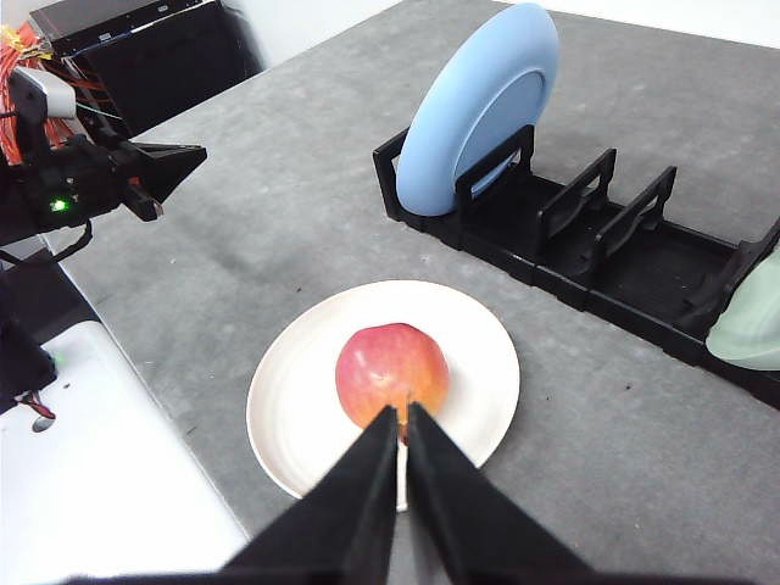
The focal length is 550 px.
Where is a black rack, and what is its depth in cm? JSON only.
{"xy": [659, 279], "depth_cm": 44.7}
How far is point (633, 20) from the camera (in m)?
0.788
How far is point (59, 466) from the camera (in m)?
0.432
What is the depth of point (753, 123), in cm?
57.9
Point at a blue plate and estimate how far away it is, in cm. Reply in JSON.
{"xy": [491, 90], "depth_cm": 41.5}
